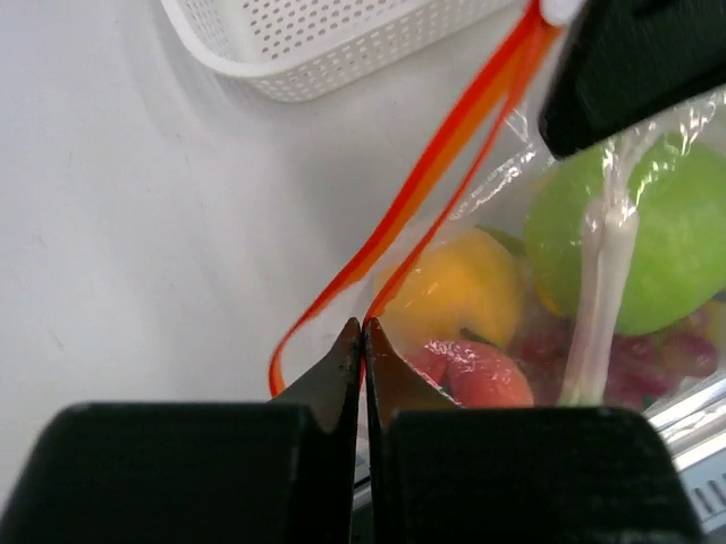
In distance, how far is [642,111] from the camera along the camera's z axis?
110 millimetres

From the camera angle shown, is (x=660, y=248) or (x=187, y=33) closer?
(x=660, y=248)

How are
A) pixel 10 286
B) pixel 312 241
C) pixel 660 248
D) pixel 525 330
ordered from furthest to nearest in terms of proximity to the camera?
pixel 10 286 > pixel 312 241 > pixel 525 330 > pixel 660 248

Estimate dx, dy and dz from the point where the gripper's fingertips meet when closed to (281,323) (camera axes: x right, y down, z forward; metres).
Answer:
(-0.070, 0.023, 0.223)

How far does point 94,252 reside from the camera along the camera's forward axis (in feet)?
1.352

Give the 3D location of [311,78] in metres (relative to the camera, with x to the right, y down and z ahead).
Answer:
(-0.044, -0.155, 0.348)

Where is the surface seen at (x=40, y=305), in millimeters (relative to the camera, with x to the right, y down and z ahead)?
(-308, 28, 413)

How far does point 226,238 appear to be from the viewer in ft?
1.287

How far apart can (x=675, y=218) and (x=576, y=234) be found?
3.6cm

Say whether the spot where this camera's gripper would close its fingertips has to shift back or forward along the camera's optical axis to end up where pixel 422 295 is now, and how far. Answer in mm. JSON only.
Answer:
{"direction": "forward", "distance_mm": 66}

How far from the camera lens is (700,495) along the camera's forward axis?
0.997 feet

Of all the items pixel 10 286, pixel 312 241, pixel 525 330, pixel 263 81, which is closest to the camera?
pixel 525 330

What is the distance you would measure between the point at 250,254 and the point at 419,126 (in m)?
0.183

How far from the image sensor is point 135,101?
0.428 m

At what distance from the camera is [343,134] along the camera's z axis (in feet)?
1.271

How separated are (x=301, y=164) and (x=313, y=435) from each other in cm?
37.0

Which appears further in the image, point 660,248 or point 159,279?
point 159,279

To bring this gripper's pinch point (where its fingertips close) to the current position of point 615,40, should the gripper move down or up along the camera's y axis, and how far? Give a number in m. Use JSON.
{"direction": "up", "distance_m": 0.073}

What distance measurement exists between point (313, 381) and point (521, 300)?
14.6cm

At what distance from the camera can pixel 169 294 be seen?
15.50 inches

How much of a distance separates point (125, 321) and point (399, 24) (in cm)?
33.9

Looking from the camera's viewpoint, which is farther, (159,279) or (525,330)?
(159,279)

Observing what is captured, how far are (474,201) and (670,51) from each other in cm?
25.8

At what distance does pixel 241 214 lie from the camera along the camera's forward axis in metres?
0.393

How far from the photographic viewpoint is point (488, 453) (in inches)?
1.26

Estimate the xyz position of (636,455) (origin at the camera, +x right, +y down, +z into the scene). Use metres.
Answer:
(0.020, 0.013, 0.032)

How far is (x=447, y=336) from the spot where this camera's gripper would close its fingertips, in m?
0.074
